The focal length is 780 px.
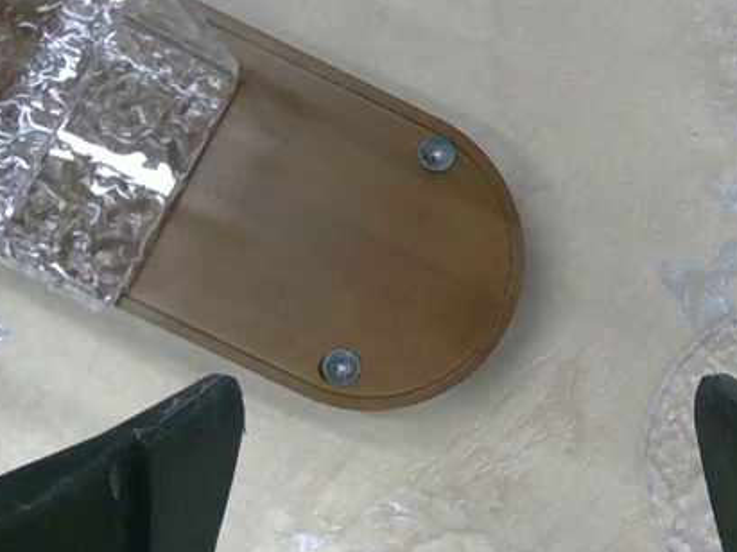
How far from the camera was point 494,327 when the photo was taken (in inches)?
9.93

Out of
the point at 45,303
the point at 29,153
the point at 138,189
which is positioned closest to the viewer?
the point at 29,153

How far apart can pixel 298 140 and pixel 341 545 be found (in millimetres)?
142

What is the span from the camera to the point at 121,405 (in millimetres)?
289

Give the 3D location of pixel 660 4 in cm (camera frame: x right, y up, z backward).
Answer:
(10.8, 10.0, -27.9)

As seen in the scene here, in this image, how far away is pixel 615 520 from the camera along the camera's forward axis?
0.885 feet

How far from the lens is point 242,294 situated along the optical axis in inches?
10.25

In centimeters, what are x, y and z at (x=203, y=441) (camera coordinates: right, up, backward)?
(-2.7, -2.8, -13.2)

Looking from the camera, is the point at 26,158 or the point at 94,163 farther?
the point at 94,163

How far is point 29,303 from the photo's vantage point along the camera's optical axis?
0.294 m

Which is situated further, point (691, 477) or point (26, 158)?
point (691, 477)

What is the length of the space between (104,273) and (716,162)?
0.215 meters

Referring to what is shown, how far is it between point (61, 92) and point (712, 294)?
0.217 metres

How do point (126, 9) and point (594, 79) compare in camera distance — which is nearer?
point (126, 9)

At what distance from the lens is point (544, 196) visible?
279 mm

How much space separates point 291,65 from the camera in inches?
10.33

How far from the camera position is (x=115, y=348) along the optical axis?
0.290m

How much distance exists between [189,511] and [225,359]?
13.4 cm

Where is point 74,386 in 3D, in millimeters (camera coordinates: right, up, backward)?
(-103, -40, -291)

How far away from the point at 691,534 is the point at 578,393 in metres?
0.067

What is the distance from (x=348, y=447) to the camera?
28.0 centimetres

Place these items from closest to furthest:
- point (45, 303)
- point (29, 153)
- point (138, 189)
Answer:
point (29, 153), point (138, 189), point (45, 303)

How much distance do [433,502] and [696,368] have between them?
0.354ft
